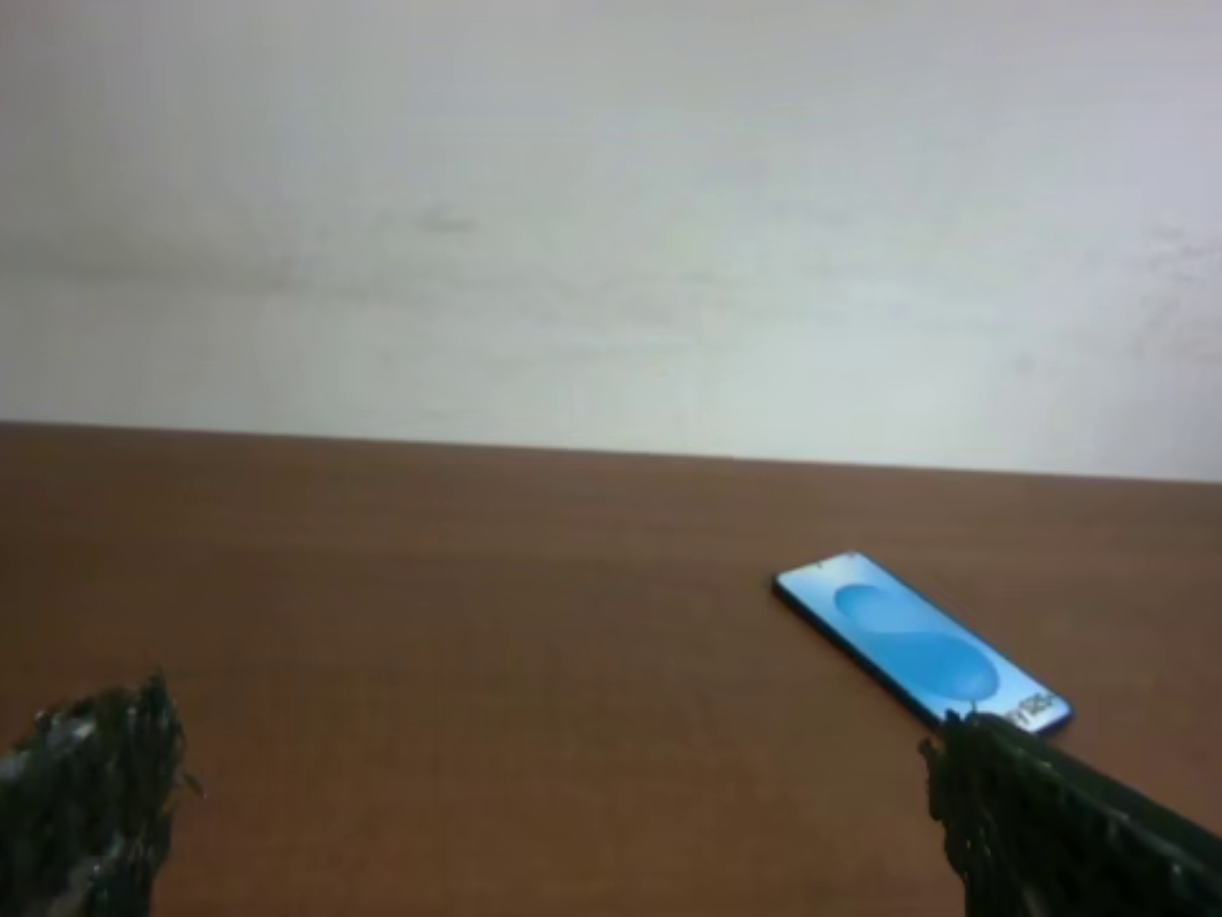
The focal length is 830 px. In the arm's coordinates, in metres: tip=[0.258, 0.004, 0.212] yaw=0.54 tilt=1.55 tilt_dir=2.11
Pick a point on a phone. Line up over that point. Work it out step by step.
Phone: at (945, 673)
Where the gripper would land: below the picture
Offset right in the picture ≈ 0.219 m
Offset up in the picture ≈ 0.273 m
Picture right, in the arm's axes = (cos(yaw), sin(yaw)) = (cos(0.54), sin(0.54)) = (0.858, 0.514)
Picture up, in the arm's axes = (-sin(yaw), cos(yaw)) = (-0.514, 0.858)
Move = offset right × picture right + offset up × picture up = 0.219 × (0.858, 0.514) + 0.273 × (-0.514, 0.858) = (0.048, 0.347) m
New position = tip + move = (0.258, 0.004) + (0.048, 0.347) = (0.306, 0.351) m
Distance to move = √(0.048² + 0.347²) = 0.350 m
Lined up already (within 0.02 m)? 0.350 ≥ 0.02, so no
